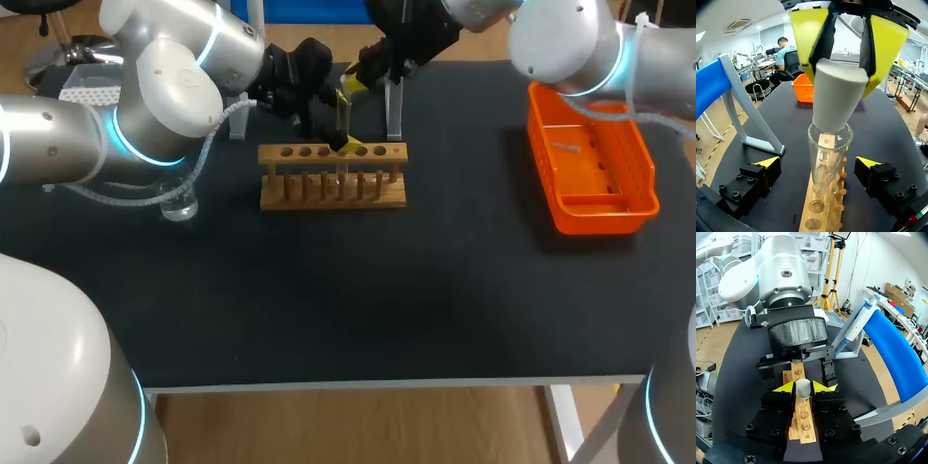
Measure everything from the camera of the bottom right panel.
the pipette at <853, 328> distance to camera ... 249 mm
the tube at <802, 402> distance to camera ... 221 mm
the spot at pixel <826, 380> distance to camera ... 179 mm
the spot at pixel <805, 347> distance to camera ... 94 mm
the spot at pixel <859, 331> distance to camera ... 253 mm
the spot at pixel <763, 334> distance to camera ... 483 mm
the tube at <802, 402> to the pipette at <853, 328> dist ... 226 mm
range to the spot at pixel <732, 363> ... 342 mm
